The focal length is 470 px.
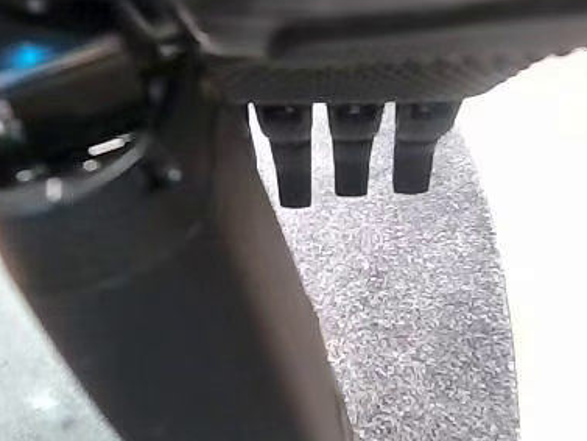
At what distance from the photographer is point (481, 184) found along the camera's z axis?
58.7 cm

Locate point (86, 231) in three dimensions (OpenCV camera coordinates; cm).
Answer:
(-2.2, 0.1, 4.9)

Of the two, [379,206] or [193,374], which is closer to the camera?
[193,374]

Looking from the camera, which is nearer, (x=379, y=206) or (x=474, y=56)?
(x=474, y=56)

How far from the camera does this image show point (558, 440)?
359 millimetres

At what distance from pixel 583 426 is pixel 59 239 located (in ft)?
1.43

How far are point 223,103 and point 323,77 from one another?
0.01 m

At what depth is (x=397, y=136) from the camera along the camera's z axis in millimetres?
119

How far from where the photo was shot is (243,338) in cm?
6.1

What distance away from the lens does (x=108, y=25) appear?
51 mm

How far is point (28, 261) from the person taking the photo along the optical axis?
0.05 meters

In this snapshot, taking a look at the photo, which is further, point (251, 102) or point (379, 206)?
point (379, 206)

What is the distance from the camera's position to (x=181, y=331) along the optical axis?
0.182 feet

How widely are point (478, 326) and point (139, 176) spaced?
455 mm

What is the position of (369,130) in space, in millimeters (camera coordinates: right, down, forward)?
(19, -23, 118)

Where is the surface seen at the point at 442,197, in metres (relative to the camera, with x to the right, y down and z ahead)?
(0.191, -0.030, 0.590)

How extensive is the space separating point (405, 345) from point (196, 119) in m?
0.44

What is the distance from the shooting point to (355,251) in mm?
563

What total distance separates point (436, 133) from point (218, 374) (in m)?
0.08

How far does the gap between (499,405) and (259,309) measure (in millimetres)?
404

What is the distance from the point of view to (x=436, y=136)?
0.369 feet
